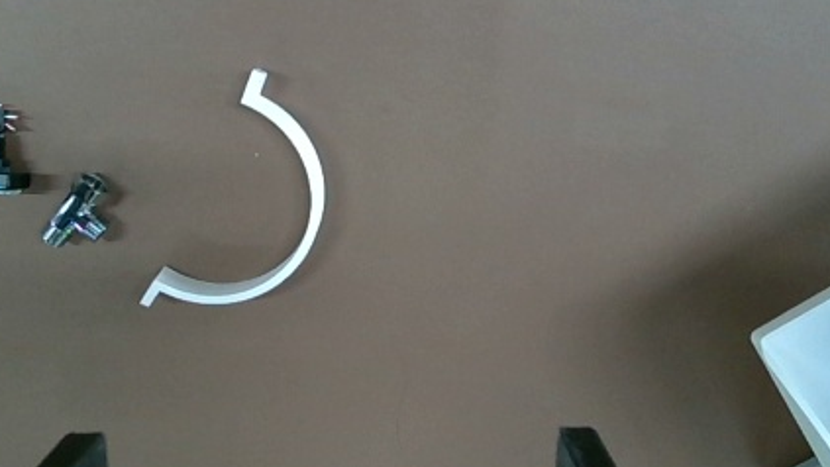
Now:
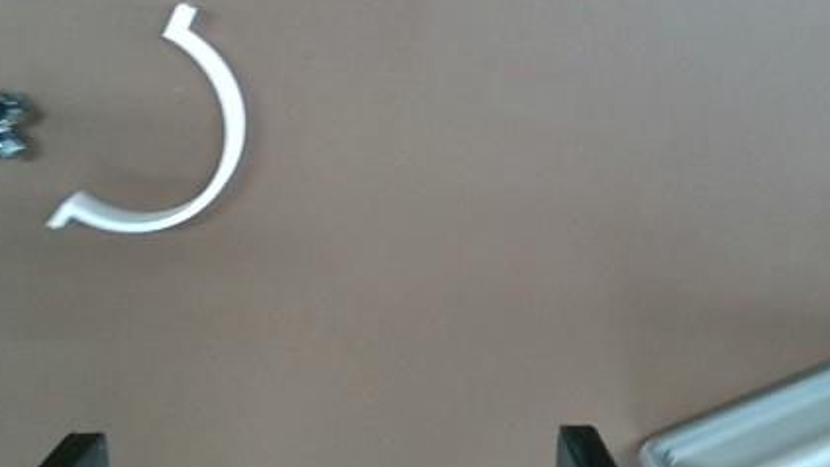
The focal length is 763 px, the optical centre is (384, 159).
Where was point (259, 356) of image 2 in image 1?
[360, 419]
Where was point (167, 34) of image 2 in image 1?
[242, 100]
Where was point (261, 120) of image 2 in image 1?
[342, 179]
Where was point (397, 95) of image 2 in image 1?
[478, 140]
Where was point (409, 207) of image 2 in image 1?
[500, 253]
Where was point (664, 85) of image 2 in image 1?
[755, 103]
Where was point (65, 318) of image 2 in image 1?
[161, 396]
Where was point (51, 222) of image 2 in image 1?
[141, 301]
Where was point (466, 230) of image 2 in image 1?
[561, 272]
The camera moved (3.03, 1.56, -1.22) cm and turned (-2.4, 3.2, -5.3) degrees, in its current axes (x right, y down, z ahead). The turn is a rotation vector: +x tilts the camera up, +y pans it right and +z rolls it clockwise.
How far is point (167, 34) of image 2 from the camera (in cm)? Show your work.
Same point in image 1: (242, 100)
Lens distortion: small
With the camera's turn undone = (242, 100) rotated by (2.4, -3.2, 5.3) degrees = (204, 52)
Parallax in x = 204 - 167 = 37 px
Pixels from centre = 204 - 384 = -180 px
Depth = (focal length * move right - pixels from centre * move ahead) / parallax = (763 * 3.03 - (-180) * (-1.22)) / 37 = (2311.89 - 219.6) / 37 = 2092.29 / 37 = 56.5 cm
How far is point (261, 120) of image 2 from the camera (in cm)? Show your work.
Same point in image 1: (342, 179)
Lens distortion: small
With the camera's turn undone = (342, 179) rotated by (2.4, -3.2, 5.3) degrees = (299, 141)
Parallax in x = 299 - 261 = 38 px
Pixels from centre = 299 - 384 = -85 px
Depth = (focal length * move right - pixels from centre * move ahead) / parallax = (763 * 3.03 - (-85) * (-1.22)) / 38 = (2311.89 - 103.7) / 38 = 2208.19 / 38 = 58.1 cm
